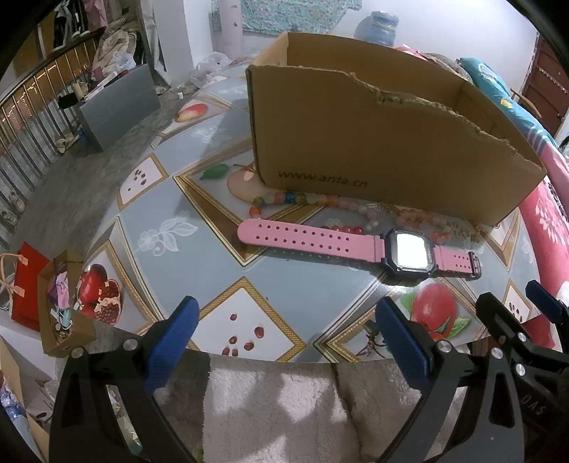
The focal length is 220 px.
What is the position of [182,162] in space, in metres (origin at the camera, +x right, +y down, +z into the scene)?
(-0.121, -0.091, 0.227)

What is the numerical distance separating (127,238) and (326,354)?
21.0 centimetres

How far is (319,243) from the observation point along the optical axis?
0.565 feet

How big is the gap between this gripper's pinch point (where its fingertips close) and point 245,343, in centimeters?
5.0

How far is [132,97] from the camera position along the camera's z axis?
96.0cm

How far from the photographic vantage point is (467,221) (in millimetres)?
194

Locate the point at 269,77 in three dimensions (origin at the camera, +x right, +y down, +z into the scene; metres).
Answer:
(-0.010, -0.103, 0.112)

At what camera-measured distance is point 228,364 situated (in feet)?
0.462

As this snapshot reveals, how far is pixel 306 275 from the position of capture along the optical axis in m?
0.166

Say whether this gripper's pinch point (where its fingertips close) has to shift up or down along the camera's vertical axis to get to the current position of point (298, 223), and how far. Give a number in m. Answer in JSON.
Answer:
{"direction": "up", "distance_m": 0.049}

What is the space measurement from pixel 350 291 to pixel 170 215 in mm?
177

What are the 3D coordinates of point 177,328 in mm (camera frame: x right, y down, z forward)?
(-48, 39, 84)

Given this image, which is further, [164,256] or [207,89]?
[207,89]

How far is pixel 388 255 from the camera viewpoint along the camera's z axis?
0.545 feet

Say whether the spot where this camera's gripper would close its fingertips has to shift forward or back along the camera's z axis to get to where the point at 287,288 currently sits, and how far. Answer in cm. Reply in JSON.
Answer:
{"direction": "forward", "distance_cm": 3.0}

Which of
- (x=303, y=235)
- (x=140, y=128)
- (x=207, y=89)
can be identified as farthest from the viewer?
(x=140, y=128)

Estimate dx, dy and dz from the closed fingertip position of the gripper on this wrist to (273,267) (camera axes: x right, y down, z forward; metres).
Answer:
(-0.009, -0.014, 0.038)

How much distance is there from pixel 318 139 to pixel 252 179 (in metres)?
0.086

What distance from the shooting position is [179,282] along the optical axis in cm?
16.1

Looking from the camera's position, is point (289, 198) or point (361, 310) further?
point (289, 198)

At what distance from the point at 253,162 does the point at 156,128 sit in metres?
1.326

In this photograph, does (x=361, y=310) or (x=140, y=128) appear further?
(x=140, y=128)

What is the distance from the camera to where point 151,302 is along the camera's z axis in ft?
0.499

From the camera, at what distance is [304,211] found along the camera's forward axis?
0.194 m

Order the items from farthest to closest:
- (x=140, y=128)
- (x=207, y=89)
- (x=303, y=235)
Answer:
(x=140, y=128) → (x=207, y=89) → (x=303, y=235)

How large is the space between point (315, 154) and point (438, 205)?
0.142 meters

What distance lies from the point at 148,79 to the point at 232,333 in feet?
5.552
